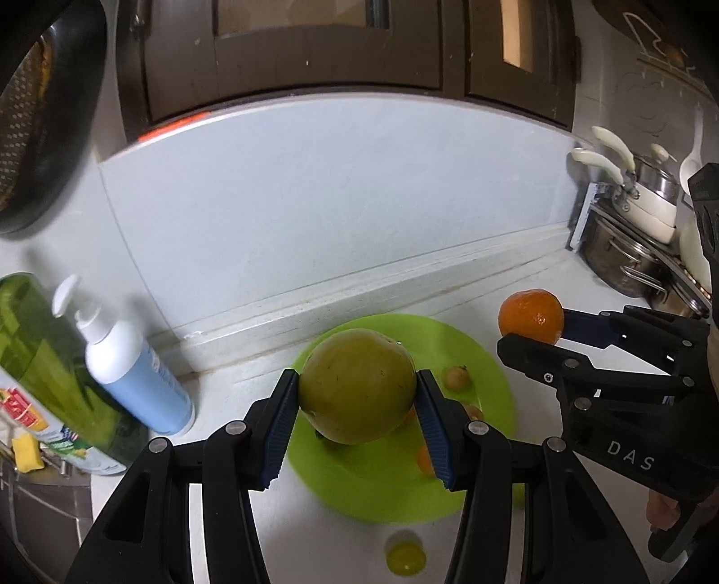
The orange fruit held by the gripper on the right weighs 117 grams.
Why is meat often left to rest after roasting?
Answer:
Resting lets the juices settle back into the meat, so less runs out when it is cut.
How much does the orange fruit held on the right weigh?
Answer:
117 grams
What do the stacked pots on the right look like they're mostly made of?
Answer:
Shiny metal
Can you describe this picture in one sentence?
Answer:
Two black grippers hold round fruits over a white kitchen counter, with a green plate, bottles and stacked pots around them.
What distance is pixel (254, 472) from the camera at (centimetres)? Digits only.
Answer:
6.2
need distance pixel (266, 287) to pixel (254, 472)
[centimetres] Digits only.
Answer:
22.5
Judging from the image, how far is the round lime-green plastic plate at (490, 360) from the large yellow-green fruit at (357, 387) (centimetres)? Digits only.
Answer:
21.5
